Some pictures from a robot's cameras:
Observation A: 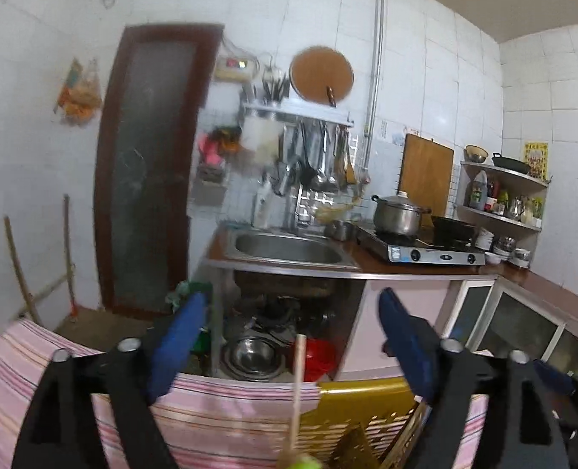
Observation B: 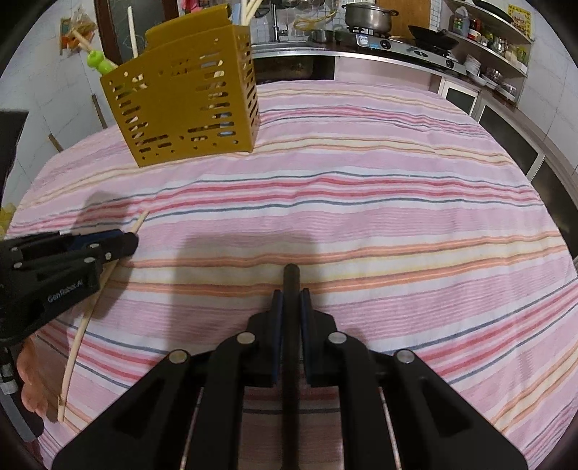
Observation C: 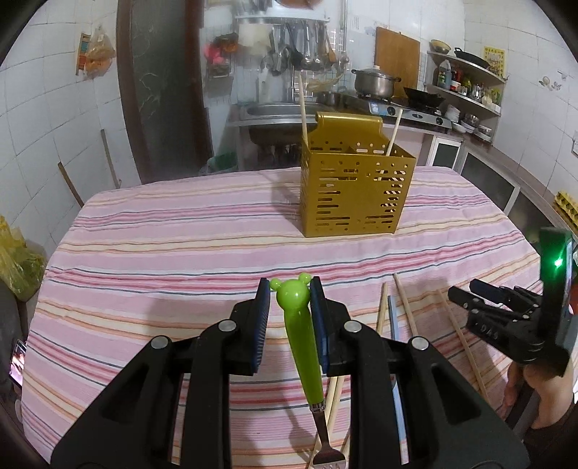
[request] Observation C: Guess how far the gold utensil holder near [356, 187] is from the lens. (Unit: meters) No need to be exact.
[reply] about 0.3 m
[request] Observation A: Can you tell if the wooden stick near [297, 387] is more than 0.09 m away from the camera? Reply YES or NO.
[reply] YES
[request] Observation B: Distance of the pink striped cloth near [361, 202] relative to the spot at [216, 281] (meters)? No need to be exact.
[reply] about 0.1 m
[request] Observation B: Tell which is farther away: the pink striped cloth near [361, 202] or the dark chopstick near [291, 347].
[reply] the pink striped cloth
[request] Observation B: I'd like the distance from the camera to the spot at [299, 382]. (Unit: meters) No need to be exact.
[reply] about 0.1 m
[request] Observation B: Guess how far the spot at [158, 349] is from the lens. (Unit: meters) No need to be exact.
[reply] about 0.1 m
